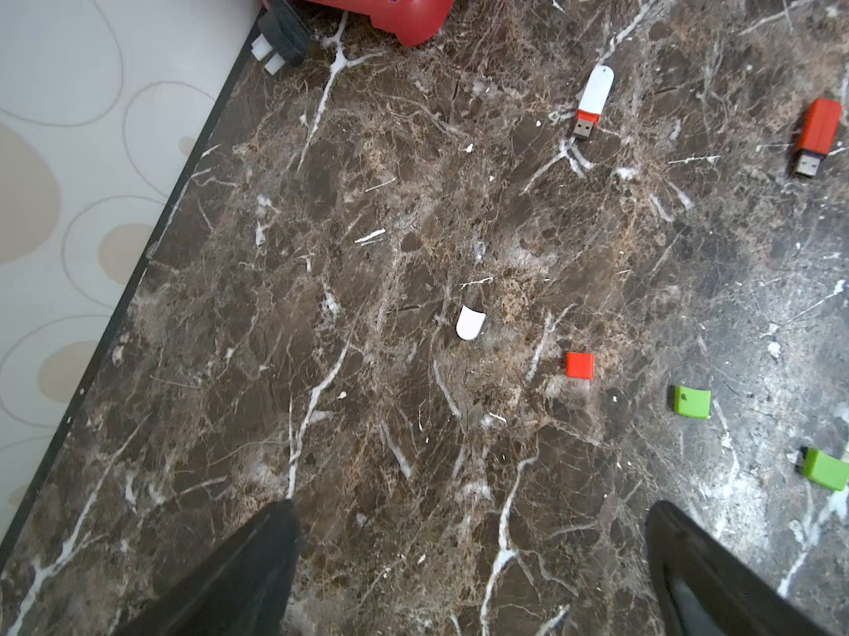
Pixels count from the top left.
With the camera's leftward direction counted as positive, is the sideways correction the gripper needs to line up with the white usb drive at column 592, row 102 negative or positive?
Negative.
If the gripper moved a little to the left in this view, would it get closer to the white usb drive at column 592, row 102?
No.
